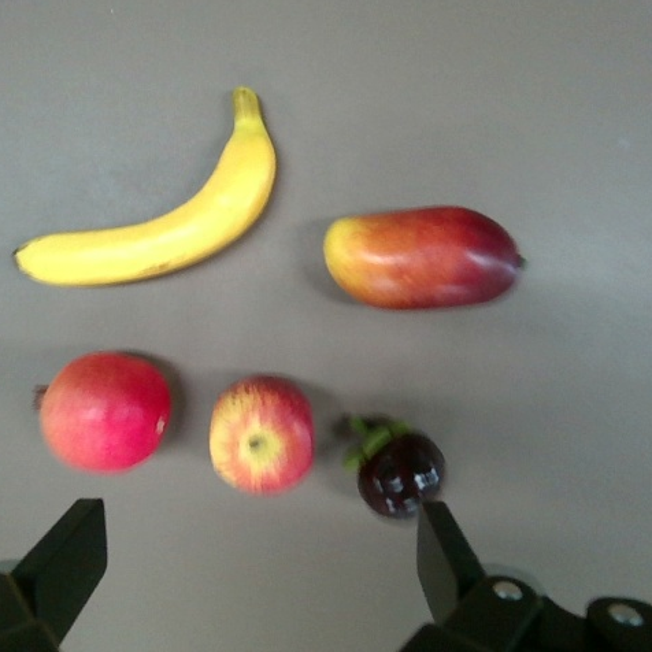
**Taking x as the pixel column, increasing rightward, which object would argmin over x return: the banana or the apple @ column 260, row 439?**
the banana

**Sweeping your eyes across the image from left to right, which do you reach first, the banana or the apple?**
the banana

